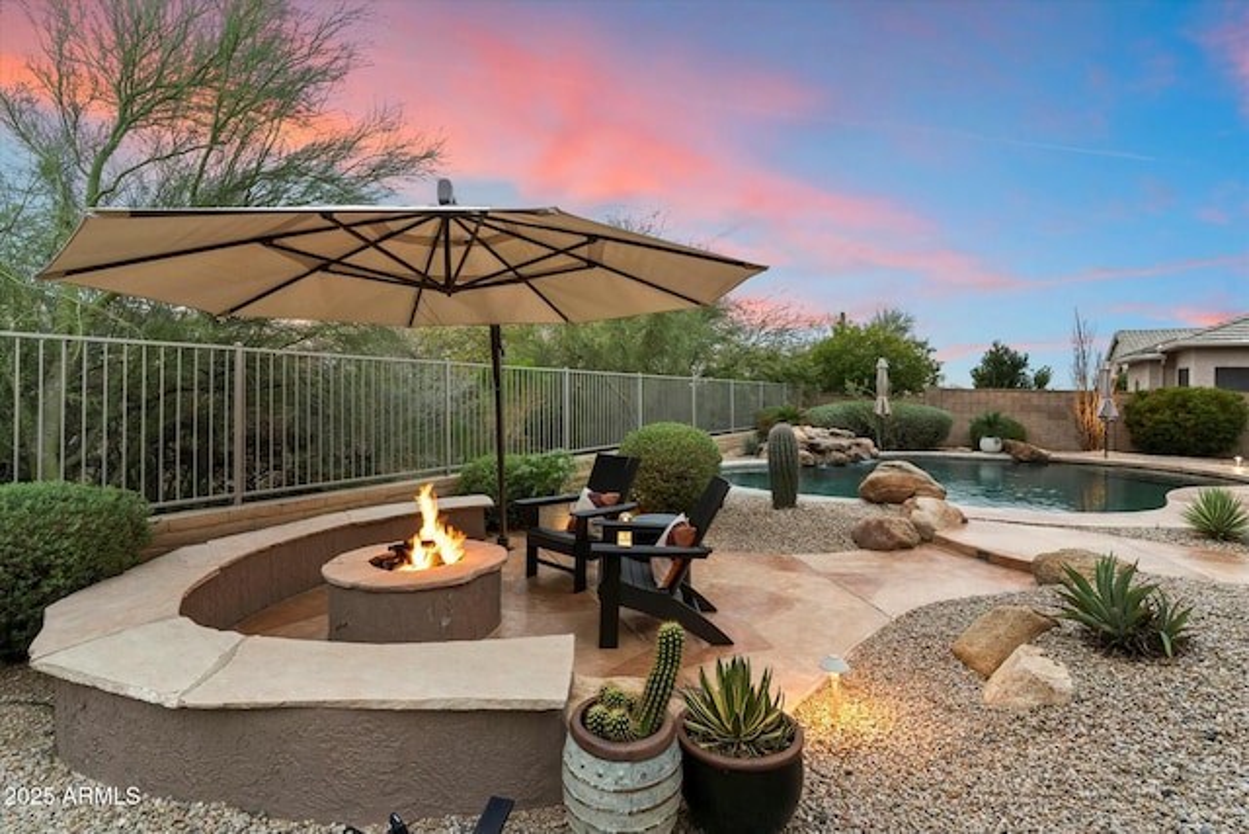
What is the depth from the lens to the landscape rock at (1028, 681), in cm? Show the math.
Edge pixels: (983, 688), (1075, 688)
Actual size parallel to the image plane: about 41.6 cm
Size in pixels = 1075 - 983 = 92 px
Focal length: about 590 px
Depth = focal length * actual size / size in pixels = 590 * 41.6 / 92 = 266.8 cm
